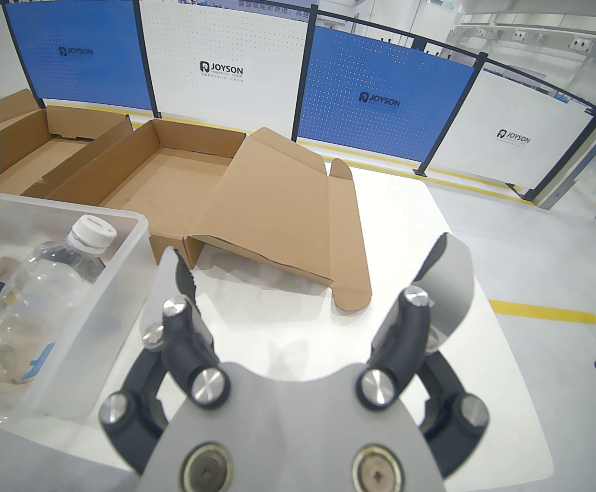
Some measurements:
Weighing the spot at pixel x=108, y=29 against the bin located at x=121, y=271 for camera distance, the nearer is the bin located at x=121, y=271.
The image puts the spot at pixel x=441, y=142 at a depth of 2.16m.
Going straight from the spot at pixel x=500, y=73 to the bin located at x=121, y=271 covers 2.83m.
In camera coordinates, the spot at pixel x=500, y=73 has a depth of 1.73m.
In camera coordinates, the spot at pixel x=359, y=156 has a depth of 2.37m.
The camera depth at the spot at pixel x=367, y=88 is 1.94m.
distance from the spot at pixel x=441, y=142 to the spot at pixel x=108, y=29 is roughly 3.25m
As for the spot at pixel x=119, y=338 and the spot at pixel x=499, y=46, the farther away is the spot at pixel x=499, y=46.
